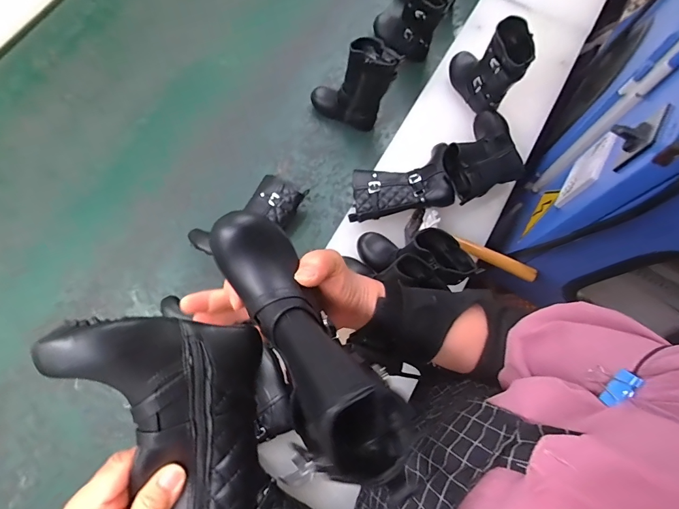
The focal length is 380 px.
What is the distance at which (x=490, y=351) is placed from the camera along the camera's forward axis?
0.396 meters

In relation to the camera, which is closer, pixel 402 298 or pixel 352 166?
pixel 402 298

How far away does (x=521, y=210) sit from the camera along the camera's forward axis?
0.857 meters

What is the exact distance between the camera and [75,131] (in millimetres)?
800

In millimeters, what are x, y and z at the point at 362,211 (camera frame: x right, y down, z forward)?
(39, -76, 672)

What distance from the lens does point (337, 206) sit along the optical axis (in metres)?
0.763

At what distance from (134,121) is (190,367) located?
73.2 centimetres

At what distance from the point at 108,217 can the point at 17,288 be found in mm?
195

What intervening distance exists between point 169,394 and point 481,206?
0.632 metres

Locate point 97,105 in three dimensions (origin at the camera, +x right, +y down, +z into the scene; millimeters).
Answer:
(-523, -322, 829)

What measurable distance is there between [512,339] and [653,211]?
0.843 feet

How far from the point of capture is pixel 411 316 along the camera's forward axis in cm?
37.6

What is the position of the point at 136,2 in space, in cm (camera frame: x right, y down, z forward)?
(-48.4, -60.0, 91.5)

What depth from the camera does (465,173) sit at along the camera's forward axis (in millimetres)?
607

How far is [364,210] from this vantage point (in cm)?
66.9

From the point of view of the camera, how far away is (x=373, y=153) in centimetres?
79.0

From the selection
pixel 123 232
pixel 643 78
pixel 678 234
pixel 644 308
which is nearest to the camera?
pixel 678 234

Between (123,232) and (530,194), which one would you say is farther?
(530,194)

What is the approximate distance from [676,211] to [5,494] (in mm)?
1010

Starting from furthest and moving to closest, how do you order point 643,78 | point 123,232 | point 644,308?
point 644,308 > point 123,232 > point 643,78

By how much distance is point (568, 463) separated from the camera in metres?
0.189

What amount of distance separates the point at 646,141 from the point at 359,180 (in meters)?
0.395
